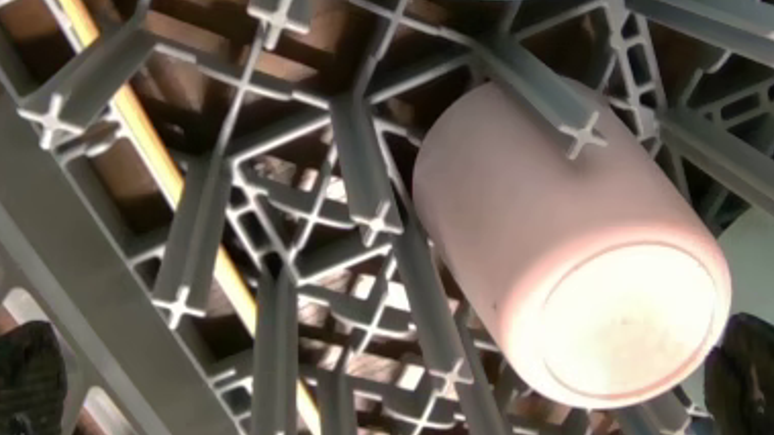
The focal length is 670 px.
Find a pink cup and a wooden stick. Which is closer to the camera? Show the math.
Pink cup: at (574, 242), depth: about 15.0 cm
Wooden stick: at (162, 166), depth: about 22.6 cm
Depths: 15.0 < 22.6
Answer: pink cup
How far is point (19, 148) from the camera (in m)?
0.207
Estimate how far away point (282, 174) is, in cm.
24.8
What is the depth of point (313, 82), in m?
0.240
